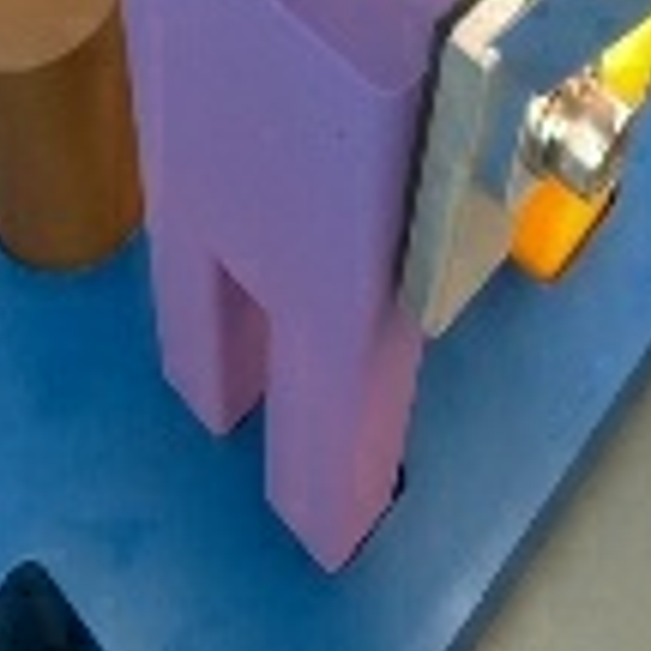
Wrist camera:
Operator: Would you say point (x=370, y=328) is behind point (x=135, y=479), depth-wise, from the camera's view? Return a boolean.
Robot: false
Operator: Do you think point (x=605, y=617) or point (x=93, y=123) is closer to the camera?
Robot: point (x=93, y=123)
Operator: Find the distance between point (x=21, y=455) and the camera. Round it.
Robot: approximately 8 inches
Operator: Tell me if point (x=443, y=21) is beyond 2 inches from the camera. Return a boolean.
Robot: true
